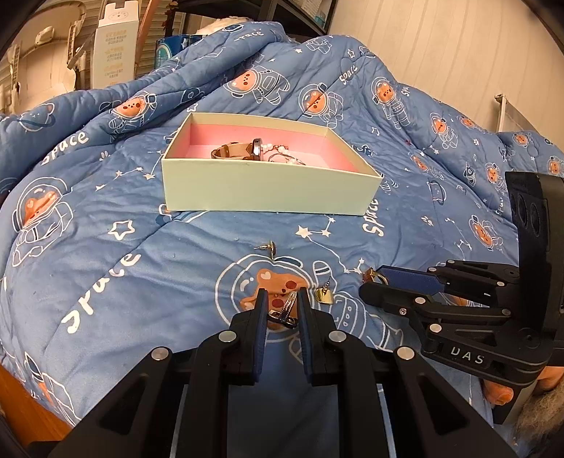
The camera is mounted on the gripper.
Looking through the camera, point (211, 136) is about 27.8 centimeters away.
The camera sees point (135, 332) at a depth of 9.0 centimeters.
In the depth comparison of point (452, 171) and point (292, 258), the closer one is point (292, 258).
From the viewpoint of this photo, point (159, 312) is 10.5 centimeters away.
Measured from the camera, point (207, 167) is 15.8 centimeters away.
